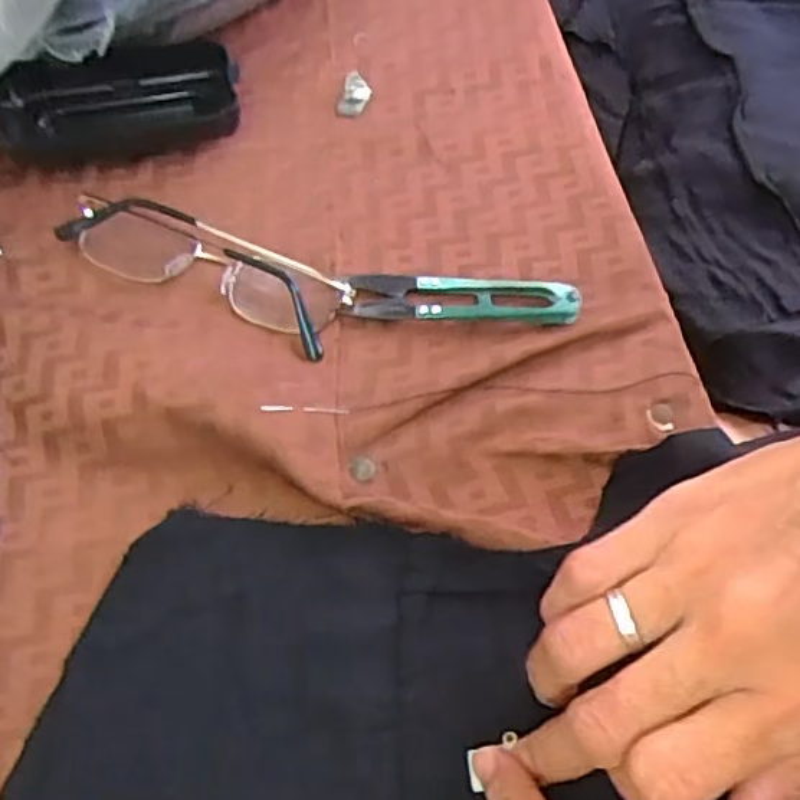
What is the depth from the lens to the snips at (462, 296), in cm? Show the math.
Edge pixels: (351, 296), (582, 303)
True span across the view ≈ 9.9 cm
Span in pixels = sqrt((582 - 351)^2 + (303 - 296)^2) = 231 px
Focal length ≈ 820 px
Distance = focal length * true span / span in pixels = 820 * 9.9 / 231 = 35.1 cm
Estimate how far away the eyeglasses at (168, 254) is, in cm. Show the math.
Edge pixels: (78, 199), (337, 313)
True span across the view ≈ 12.2 cm
Span in pixels = sqrt((337 - 78)^2 + (313 - 199)^2) = 283 px
Distance = focal length * true span / span in pixels = 820 * 12.2 / 283 = 35.3 cm
